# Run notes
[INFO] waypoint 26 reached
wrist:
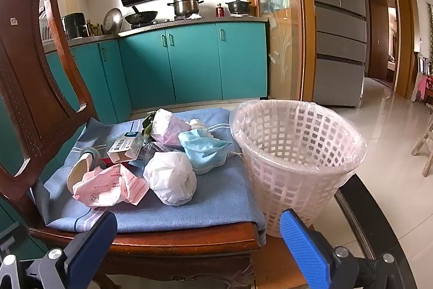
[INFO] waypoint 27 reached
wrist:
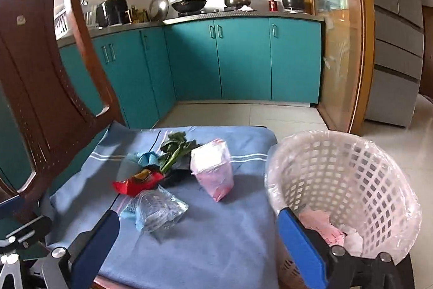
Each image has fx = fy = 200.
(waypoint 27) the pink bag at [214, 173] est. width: 2 inches
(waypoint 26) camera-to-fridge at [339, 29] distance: 43 inches
